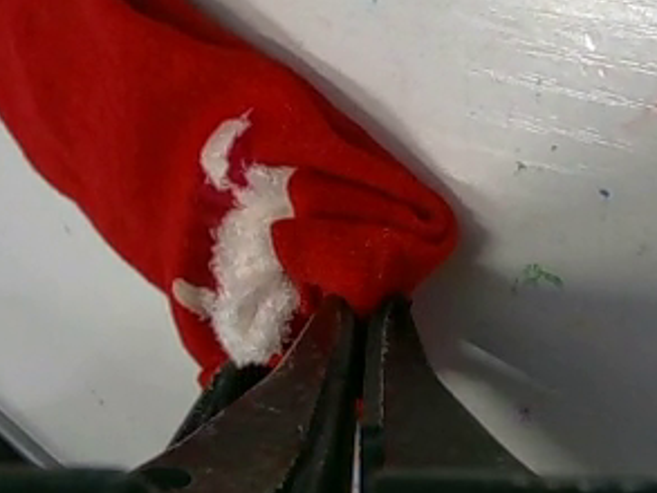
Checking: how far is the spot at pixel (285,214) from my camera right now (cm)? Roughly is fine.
15cm
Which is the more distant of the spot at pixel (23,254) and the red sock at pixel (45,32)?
the spot at pixel (23,254)
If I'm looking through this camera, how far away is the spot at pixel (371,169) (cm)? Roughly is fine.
14cm
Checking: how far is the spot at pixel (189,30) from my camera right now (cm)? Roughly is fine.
16cm
